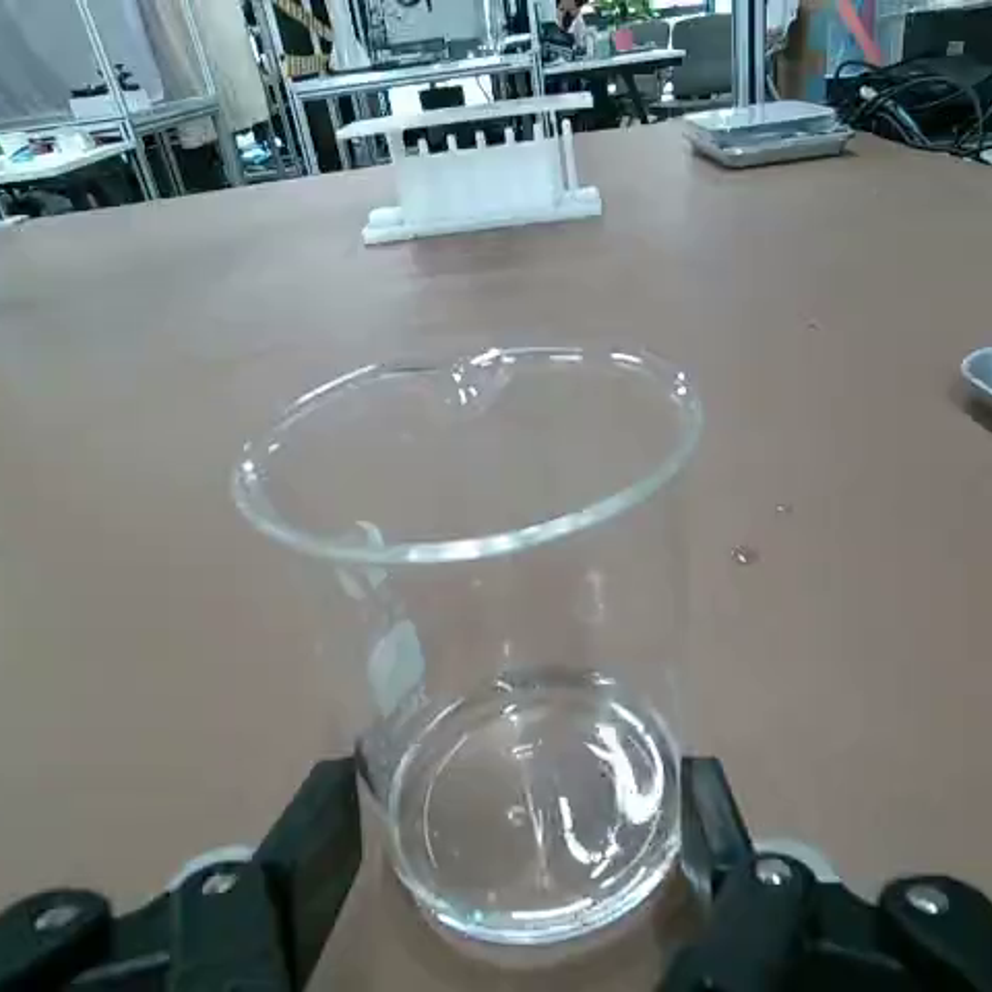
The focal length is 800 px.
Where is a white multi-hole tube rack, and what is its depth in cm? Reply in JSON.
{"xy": [513, 184], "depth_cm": 71.9}
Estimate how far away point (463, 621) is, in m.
0.176
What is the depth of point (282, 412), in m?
0.409
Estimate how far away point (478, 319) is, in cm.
50.4
